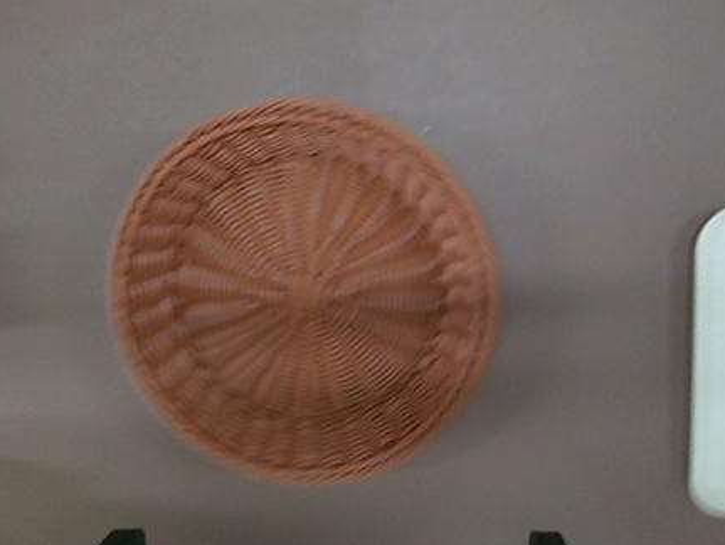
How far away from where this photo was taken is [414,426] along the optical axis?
0.509 metres

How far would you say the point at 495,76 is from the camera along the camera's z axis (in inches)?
20.13

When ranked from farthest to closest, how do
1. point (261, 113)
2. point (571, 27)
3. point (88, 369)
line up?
point (88, 369) → point (571, 27) → point (261, 113)

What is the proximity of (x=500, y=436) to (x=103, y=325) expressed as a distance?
1.165 feet

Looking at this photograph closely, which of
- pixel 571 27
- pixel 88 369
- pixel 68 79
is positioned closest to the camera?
pixel 571 27

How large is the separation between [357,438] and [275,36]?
1.058 feet

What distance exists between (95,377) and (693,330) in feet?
1.681

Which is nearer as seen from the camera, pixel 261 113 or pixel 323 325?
pixel 261 113

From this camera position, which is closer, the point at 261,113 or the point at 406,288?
the point at 261,113

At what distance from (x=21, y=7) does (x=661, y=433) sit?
0.623 m

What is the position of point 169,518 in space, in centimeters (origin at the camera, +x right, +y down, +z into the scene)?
(-17.8, 22.7, 58.9)

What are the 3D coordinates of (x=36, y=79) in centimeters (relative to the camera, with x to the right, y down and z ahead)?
(-25.8, -15.1, 54.1)

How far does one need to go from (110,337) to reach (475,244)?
322 millimetres

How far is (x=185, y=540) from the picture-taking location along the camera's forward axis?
0.591 metres

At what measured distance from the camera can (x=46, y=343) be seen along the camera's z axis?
57.4 centimetres

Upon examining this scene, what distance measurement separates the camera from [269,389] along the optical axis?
1.793ft

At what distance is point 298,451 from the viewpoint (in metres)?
0.528

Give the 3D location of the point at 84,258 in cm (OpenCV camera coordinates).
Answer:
(-23.2, -1.1, 55.9)

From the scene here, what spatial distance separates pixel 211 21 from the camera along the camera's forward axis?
0.524 m

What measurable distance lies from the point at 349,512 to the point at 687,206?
15.21 inches

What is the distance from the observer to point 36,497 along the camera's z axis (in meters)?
0.596

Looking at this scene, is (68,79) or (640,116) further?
(68,79)

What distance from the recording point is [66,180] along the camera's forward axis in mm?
551
